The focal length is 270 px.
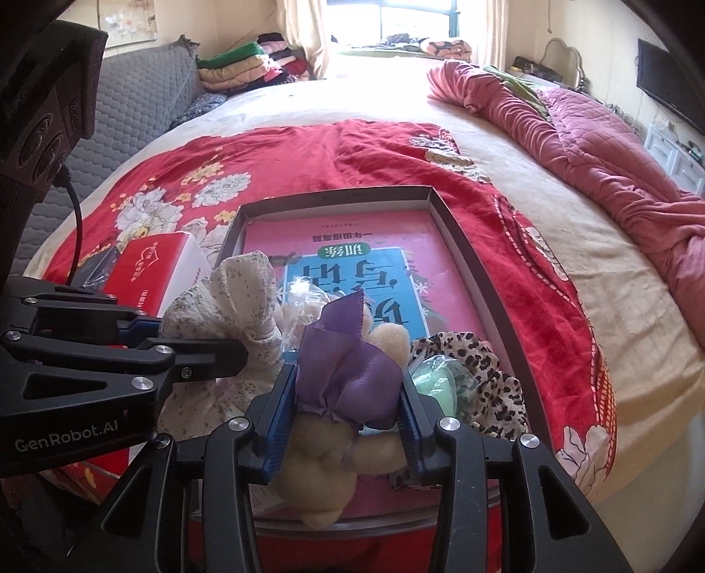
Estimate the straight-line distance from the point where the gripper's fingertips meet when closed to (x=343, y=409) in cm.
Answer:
3.6

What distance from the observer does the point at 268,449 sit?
6.8 cm

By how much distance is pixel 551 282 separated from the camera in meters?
0.215

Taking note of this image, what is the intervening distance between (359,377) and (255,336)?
59 millimetres

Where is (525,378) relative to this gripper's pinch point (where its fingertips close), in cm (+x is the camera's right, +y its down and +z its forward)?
(11.8, 1.5, 2.0)

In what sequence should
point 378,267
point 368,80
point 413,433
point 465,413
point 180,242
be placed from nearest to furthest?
1. point 413,433
2. point 465,413
3. point 180,242
4. point 378,267
5. point 368,80

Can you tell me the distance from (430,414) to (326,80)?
5.794 ft

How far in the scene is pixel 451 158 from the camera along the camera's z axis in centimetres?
40.4

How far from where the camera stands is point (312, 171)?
387mm

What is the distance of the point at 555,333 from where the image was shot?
0.605ft

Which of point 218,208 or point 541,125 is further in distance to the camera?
point 541,125

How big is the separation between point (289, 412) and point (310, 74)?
2666mm

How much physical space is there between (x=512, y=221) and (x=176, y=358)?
1.090 ft

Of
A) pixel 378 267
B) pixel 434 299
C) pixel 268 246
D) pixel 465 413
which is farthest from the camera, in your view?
pixel 268 246

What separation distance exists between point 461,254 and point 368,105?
0.740 m

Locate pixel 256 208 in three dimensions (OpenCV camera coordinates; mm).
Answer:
(-103, -107, 285)

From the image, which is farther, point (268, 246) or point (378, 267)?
point (268, 246)

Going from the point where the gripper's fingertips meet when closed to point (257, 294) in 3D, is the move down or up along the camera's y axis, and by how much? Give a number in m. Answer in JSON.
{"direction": "up", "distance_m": 0.040}

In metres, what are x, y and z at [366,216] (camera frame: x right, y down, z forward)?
(0.021, -0.096, 0.295)

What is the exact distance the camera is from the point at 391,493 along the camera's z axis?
13.4 cm

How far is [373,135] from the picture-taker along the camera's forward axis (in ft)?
1.582

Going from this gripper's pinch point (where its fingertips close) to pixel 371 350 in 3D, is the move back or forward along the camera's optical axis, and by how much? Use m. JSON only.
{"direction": "back", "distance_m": 0.032}

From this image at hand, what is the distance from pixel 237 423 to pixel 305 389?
3.1 cm

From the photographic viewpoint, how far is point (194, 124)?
80.6 cm

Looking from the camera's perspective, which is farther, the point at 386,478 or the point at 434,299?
the point at 434,299

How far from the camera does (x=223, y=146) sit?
489mm

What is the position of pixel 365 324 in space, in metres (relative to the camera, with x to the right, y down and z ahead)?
(0.007, 0.009, 0.105)
